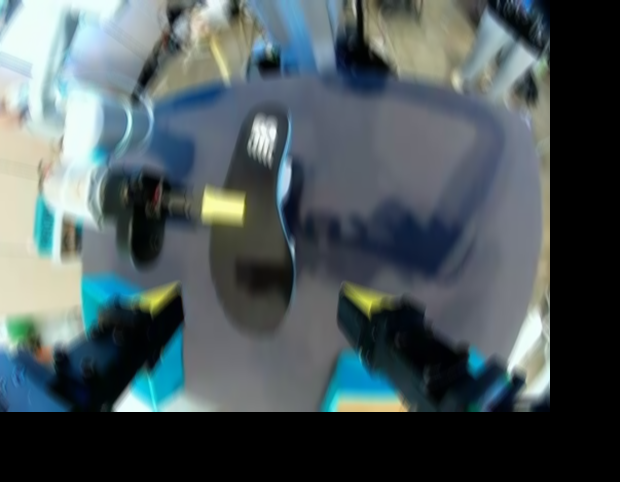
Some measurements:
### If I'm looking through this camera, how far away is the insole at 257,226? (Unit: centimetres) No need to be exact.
21 centimetres

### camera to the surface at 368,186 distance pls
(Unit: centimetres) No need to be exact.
40 centimetres

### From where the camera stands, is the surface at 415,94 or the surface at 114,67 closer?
the surface at 415,94

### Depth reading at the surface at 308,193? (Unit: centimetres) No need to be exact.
44 centimetres

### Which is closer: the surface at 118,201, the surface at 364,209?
the surface at 118,201

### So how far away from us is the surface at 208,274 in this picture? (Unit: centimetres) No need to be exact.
48 centimetres

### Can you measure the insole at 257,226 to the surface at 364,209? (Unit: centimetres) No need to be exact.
27 centimetres

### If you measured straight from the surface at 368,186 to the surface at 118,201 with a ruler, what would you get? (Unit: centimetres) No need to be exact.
42 centimetres

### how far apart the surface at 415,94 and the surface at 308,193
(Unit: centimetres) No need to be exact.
36 centimetres

